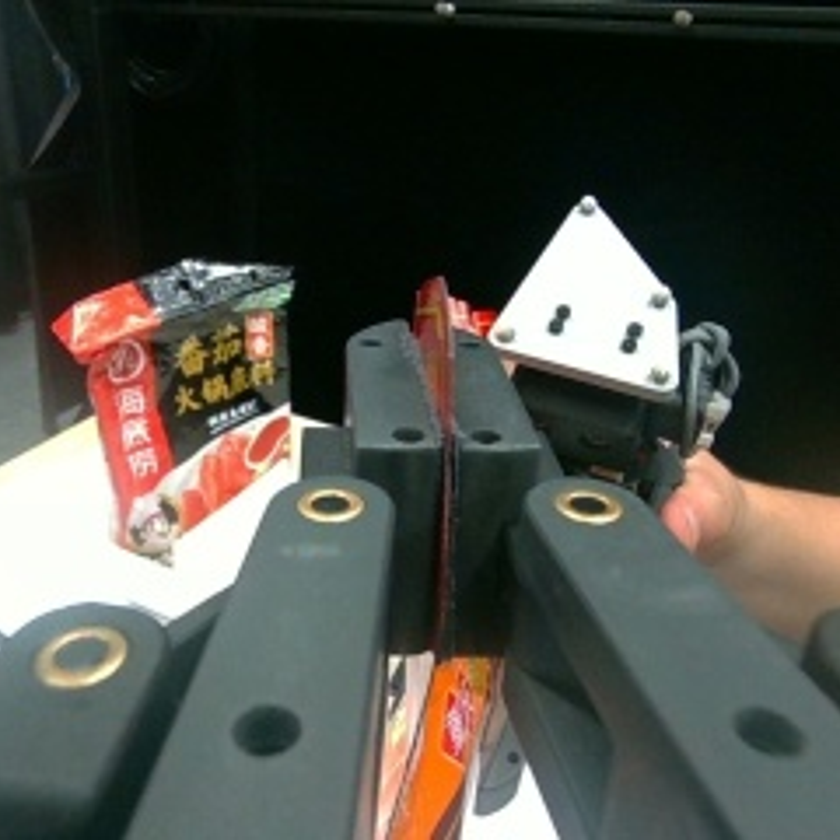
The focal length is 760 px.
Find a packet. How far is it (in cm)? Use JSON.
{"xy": [176, 337], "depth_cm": 44.7}
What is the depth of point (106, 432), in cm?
43.6
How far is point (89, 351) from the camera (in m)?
0.396
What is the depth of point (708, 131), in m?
0.836
